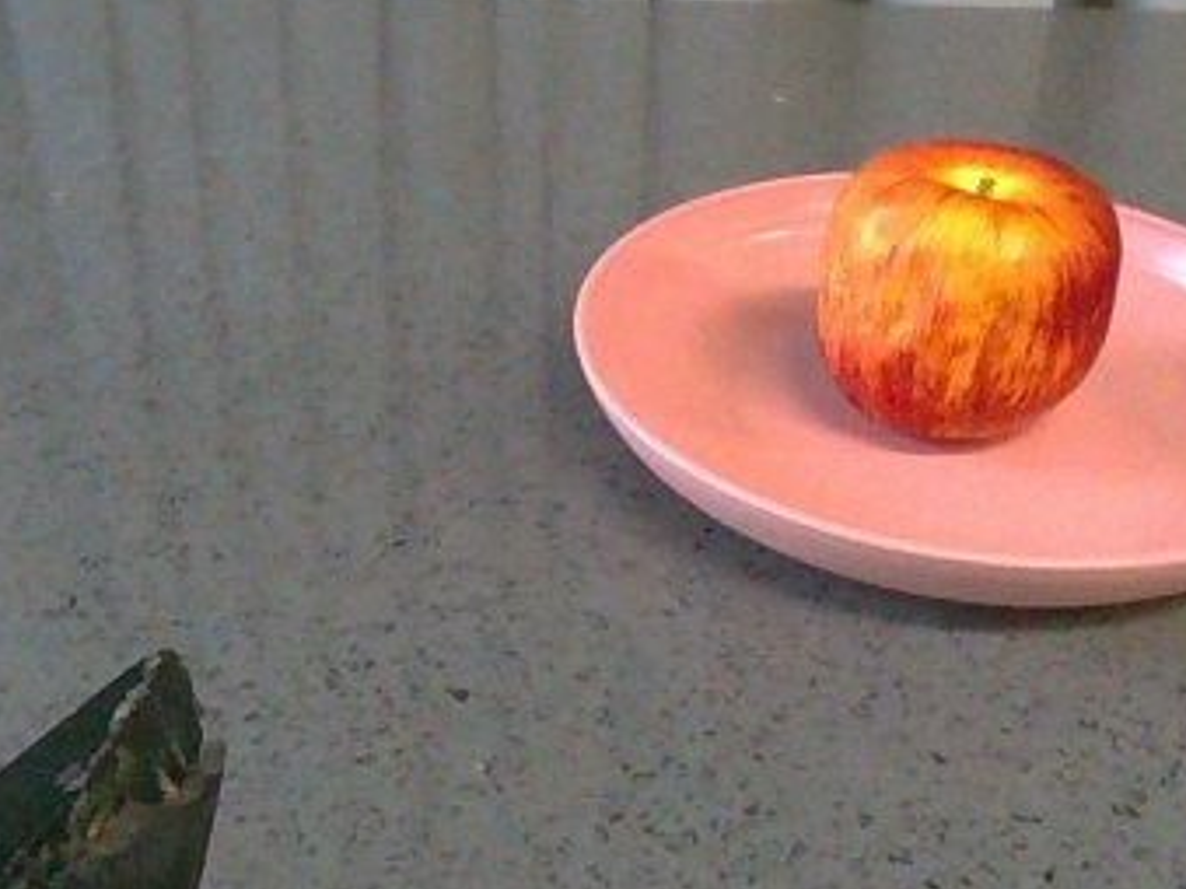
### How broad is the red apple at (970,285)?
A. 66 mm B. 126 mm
A. 66 mm

